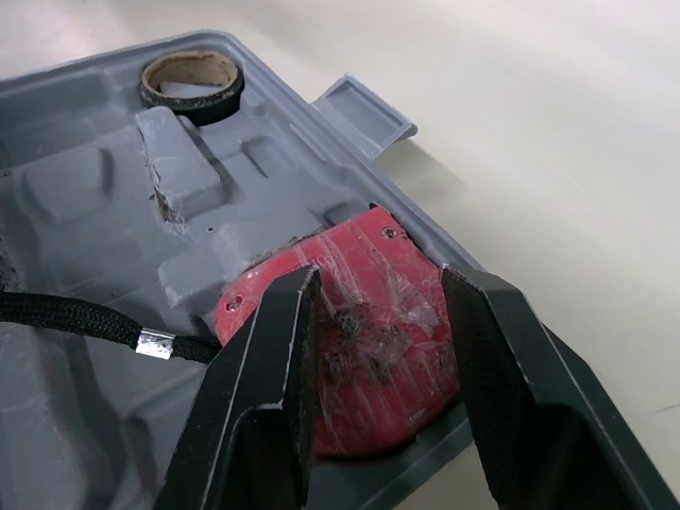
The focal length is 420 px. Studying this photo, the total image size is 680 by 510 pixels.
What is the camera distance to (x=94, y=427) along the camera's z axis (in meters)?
0.093

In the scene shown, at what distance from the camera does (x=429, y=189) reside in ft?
0.500

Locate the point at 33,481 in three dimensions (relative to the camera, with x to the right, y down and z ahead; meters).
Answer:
(-0.057, 0.041, 0.077)

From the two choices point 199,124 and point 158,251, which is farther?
point 199,124

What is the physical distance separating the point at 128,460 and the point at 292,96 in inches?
4.91

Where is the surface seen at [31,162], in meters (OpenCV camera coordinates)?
(-0.110, -0.035, 0.147)

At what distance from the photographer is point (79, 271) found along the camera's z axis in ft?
0.400

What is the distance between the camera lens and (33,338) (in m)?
0.096

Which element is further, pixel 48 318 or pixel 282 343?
pixel 48 318

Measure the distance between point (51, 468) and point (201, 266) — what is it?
2.09 inches

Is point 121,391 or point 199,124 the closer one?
point 121,391

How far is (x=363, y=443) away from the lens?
3.41 inches

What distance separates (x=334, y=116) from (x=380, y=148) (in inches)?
1.05

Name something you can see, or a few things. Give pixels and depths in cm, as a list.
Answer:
- red tape measure (371, 352): 9.5 cm

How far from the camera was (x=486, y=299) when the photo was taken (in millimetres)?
73

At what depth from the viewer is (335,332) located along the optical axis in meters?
0.098

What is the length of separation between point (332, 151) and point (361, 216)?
3.2 cm

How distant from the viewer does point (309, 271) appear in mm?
96
